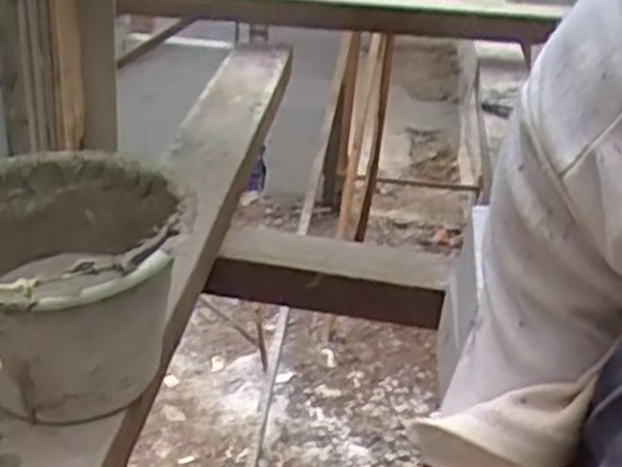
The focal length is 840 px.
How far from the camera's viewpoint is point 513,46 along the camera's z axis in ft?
7.571

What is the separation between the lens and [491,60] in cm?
226.1

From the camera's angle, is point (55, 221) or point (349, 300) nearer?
point (55, 221)

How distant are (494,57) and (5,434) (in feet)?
5.872

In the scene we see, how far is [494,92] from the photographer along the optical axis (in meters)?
1.973

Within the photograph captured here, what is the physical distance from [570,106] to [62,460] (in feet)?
2.212

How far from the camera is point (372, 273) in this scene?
130.8cm

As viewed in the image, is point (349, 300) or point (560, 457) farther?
point (349, 300)

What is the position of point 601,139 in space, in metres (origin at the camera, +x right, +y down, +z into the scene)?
(0.088, -0.028, 0.256)

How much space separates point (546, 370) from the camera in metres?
0.303

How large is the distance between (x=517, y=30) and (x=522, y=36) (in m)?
0.023

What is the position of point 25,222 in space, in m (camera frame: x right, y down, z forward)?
(-0.315, -0.012, 0.908)

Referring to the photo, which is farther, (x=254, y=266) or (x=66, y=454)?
(x=254, y=266)

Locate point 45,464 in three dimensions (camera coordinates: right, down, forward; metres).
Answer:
(-0.256, 0.223, 0.796)

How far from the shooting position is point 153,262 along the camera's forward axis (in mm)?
769

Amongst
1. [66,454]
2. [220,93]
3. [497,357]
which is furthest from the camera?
[220,93]

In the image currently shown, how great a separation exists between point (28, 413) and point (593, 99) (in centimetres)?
69.2

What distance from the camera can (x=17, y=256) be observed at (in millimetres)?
919

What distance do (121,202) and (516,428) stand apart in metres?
0.712

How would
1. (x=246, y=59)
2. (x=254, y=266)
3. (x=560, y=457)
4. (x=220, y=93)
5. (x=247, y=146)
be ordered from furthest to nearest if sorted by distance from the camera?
(x=246, y=59) → (x=220, y=93) → (x=247, y=146) → (x=254, y=266) → (x=560, y=457)

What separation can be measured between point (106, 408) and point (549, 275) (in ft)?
2.081

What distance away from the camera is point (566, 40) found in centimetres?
28.2

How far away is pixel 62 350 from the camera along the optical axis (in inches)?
30.34
